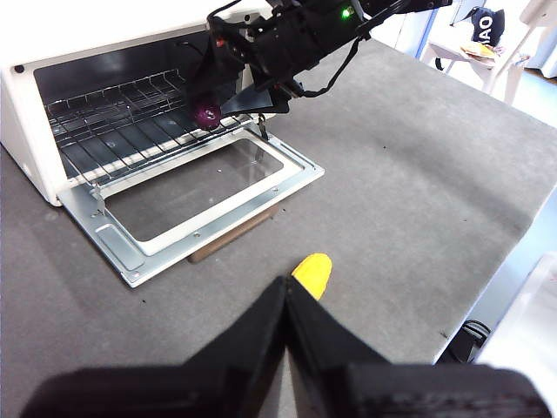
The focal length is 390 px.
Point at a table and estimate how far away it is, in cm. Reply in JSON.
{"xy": [410, 191], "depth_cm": 61.0}
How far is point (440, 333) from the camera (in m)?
0.445
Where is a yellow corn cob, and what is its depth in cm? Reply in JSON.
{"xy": [313, 271], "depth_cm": 42.8}
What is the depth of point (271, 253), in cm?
48.8
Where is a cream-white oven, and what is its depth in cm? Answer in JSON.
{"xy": [25, 112], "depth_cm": 37.0}
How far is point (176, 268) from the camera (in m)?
0.455
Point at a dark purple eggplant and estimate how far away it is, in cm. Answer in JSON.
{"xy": [207, 111], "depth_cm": 50.9}
